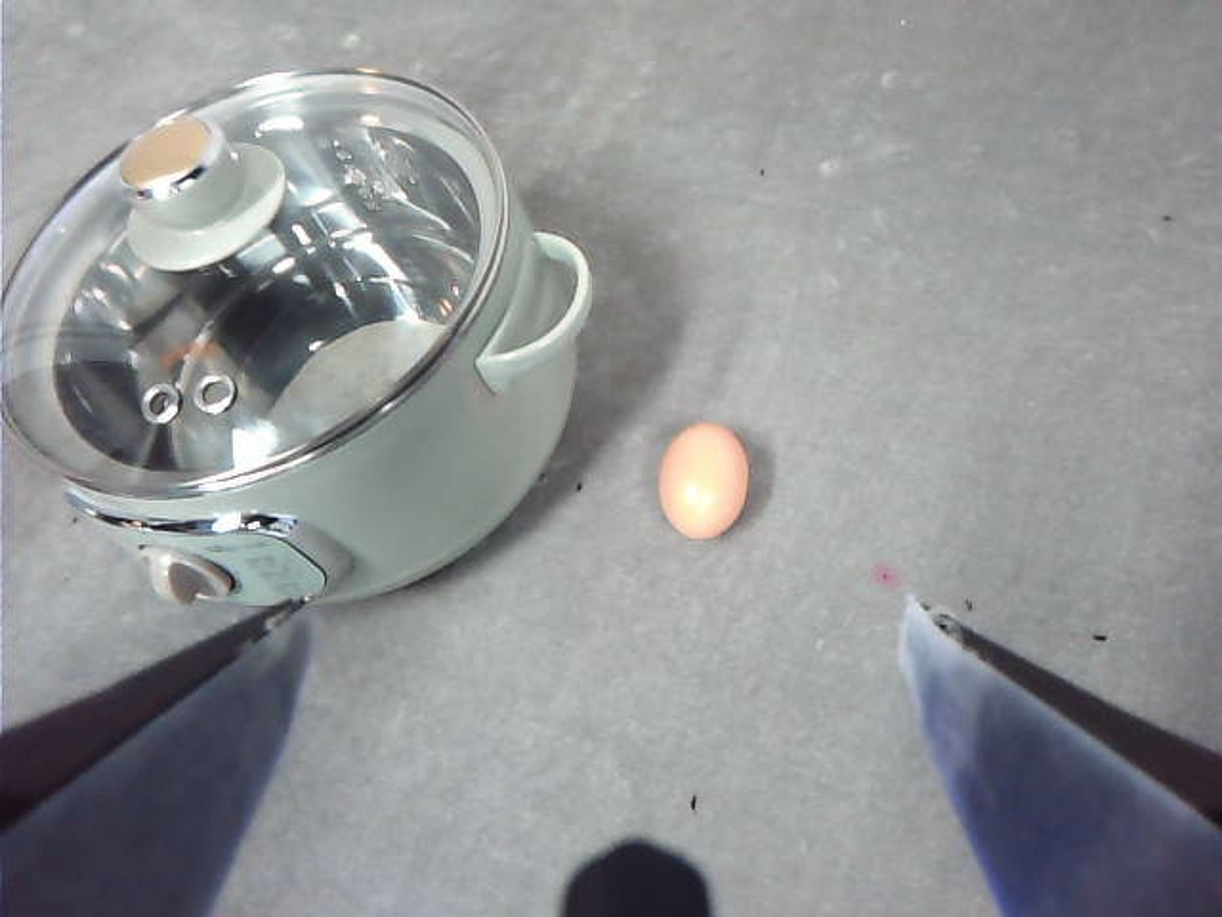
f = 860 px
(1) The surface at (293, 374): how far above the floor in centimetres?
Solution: 2.6
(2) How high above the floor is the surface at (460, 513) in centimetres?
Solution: 5.2
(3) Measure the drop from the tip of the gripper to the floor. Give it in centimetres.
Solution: 26.6
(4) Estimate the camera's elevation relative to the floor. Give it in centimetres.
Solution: 38.6
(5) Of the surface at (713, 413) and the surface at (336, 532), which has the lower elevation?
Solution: surface at (713, 413)
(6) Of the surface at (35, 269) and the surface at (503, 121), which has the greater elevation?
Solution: surface at (35, 269)
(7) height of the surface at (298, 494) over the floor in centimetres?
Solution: 11.5
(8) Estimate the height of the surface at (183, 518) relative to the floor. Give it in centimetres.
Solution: 11.7
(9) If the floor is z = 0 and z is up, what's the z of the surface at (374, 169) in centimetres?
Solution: 11.3
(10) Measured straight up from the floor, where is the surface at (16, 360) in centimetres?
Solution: 12.8
